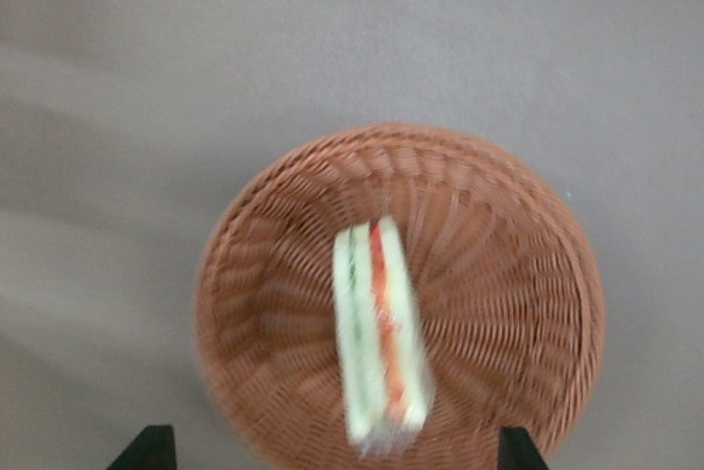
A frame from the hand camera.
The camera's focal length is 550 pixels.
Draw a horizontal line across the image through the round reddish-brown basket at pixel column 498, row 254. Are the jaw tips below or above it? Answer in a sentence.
The jaw tips appear below the round reddish-brown basket at pixel column 498, row 254 in the image.

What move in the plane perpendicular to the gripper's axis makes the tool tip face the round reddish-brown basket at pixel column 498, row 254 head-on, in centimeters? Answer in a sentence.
Move 10.1 cm to the right and 1.4 cm up to align with the round reddish-brown basket.

